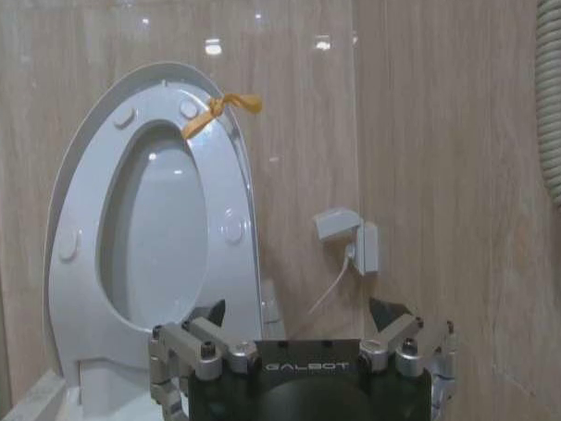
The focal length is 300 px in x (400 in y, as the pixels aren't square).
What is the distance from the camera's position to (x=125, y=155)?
580 mm

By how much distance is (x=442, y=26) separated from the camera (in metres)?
0.45

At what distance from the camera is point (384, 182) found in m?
0.72

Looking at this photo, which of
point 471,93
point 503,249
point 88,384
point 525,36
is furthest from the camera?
point 88,384

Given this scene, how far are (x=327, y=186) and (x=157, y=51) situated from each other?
0.56 m

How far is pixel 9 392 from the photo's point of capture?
813mm

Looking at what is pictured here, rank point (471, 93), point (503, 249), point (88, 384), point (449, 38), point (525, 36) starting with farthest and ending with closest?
point (88, 384) > point (449, 38) > point (471, 93) > point (503, 249) > point (525, 36)

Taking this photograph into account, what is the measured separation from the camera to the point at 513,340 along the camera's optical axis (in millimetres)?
326

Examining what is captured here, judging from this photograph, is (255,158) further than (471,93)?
Yes

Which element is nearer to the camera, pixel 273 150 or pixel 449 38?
pixel 449 38

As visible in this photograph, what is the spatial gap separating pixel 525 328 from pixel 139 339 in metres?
0.57

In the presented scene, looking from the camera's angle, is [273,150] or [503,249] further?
[273,150]

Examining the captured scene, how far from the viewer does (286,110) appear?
2.796 ft

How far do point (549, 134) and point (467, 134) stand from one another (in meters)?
0.13

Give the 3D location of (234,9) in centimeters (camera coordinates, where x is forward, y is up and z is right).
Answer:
(86.3, 43.6, -13.2)

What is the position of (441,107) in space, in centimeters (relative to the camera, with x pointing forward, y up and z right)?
(45.9, 12.1, 25.2)

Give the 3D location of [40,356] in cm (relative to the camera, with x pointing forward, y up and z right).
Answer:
(81.6, -30.2, -66.0)

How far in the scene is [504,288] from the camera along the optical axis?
1.109 ft

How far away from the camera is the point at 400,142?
622mm

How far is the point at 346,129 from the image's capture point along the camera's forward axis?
2.773 ft

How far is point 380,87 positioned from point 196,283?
21.20 inches

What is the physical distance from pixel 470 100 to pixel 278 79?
56.3cm

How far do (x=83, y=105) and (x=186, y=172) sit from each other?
466 mm
